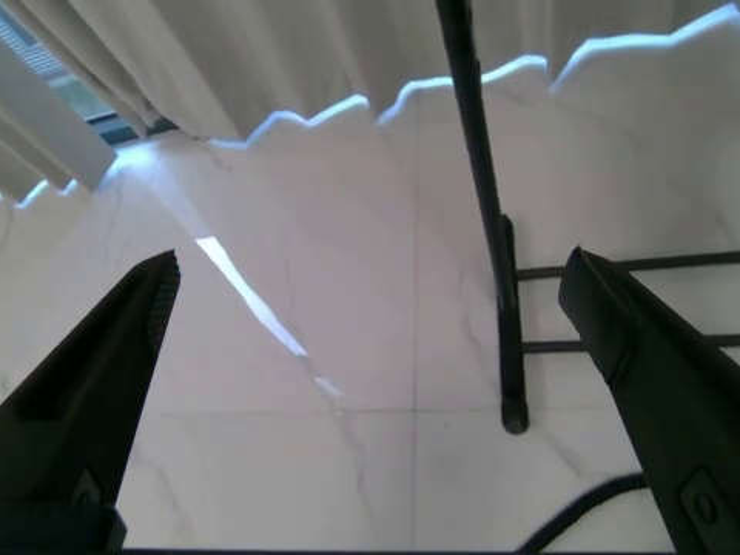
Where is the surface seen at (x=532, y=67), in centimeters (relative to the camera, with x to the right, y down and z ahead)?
(37.7, -49.2, 120.1)

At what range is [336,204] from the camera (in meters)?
1.17

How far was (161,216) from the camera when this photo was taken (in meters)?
1.33

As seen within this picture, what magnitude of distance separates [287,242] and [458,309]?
1.417 ft

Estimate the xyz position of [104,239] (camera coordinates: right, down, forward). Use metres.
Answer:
(-0.746, -0.106, 1.348)

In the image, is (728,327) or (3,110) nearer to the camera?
(728,327)

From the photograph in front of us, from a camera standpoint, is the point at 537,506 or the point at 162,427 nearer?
the point at 537,506

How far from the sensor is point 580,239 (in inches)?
36.85

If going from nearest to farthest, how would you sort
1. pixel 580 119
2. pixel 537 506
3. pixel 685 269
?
1. pixel 537 506
2. pixel 685 269
3. pixel 580 119

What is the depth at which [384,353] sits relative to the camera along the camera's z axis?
0.94 meters

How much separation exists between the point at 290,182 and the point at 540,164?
1.906 ft

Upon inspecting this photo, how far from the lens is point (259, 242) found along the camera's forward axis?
1175mm

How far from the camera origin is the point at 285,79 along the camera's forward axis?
1.27 metres

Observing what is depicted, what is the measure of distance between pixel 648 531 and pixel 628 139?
0.72 meters

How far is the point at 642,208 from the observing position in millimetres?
949

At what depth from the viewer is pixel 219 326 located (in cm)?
108.1

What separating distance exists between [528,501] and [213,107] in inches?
45.58

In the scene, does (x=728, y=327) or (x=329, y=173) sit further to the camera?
(x=329, y=173)

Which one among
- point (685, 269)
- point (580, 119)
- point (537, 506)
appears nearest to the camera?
point (537, 506)

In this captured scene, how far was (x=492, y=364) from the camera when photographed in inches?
34.33

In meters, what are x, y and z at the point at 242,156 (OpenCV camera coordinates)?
(-0.352, -0.334, 1.362)

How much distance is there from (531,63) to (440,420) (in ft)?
2.82

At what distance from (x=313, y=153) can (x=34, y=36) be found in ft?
2.47
